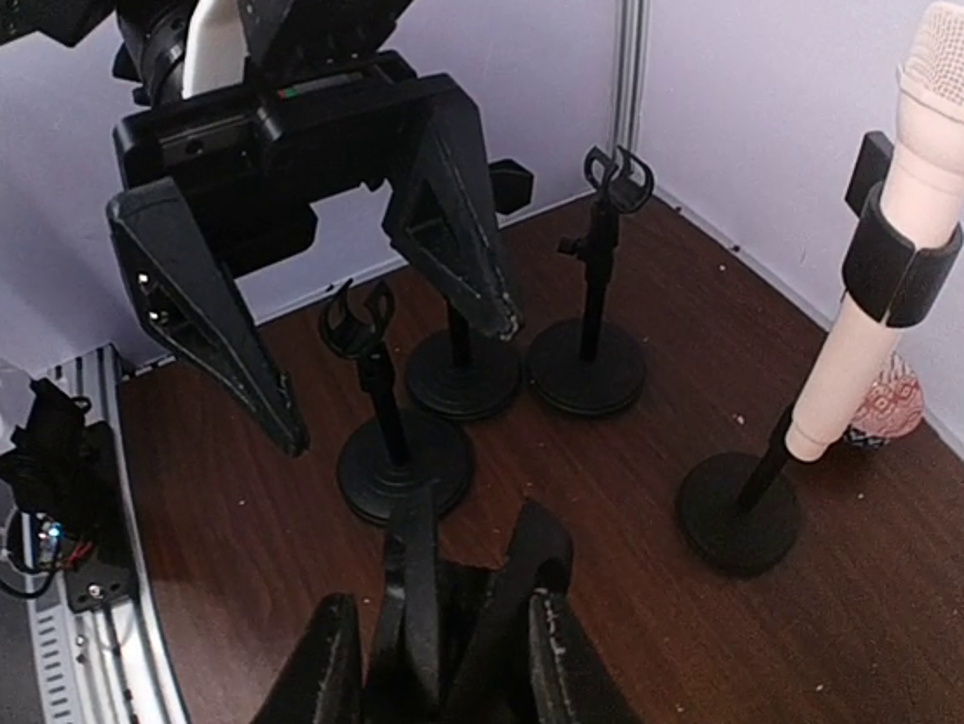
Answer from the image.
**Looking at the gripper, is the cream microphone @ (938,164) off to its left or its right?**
Right.

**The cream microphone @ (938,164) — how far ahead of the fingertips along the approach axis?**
Approximately 95 millimetres.

